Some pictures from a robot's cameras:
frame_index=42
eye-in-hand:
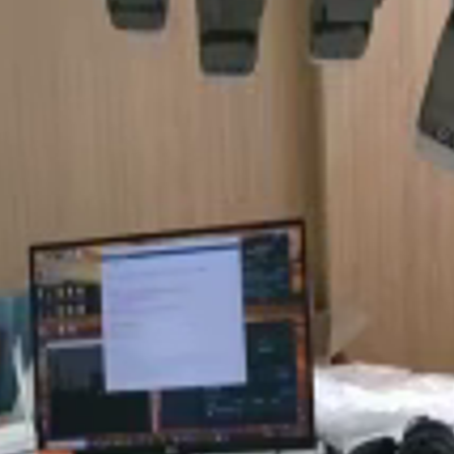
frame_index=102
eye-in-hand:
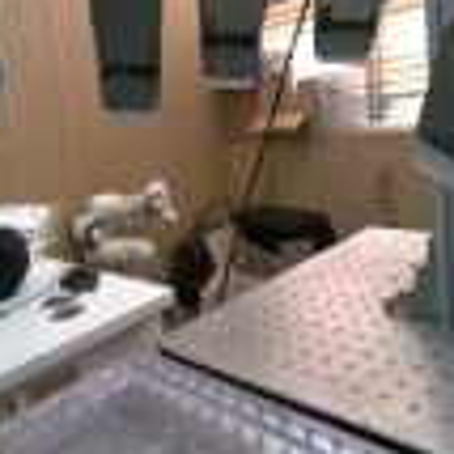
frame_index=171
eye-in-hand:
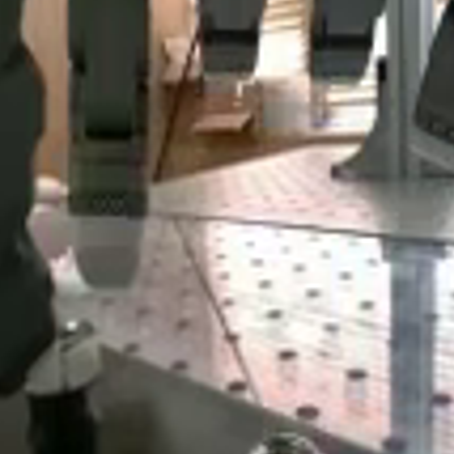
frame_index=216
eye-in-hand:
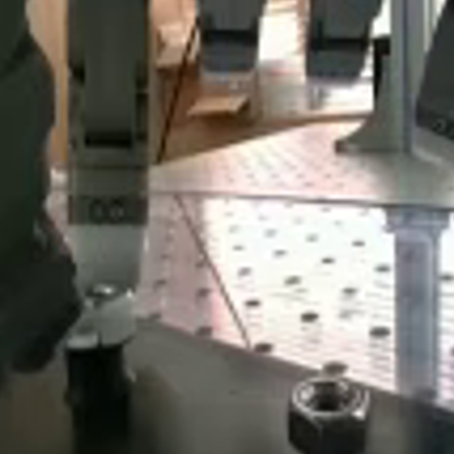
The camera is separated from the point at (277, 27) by 3.0 metres.
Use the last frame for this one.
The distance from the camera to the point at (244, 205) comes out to 0.4 metres.
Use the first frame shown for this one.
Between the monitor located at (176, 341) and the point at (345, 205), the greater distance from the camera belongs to the point at (345, 205).
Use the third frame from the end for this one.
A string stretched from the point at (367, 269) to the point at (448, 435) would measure 0.3 metres.
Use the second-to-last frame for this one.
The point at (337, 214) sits 0.4 metres from the camera.
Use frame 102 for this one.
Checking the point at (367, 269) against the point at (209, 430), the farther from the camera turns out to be the point at (367, 269).
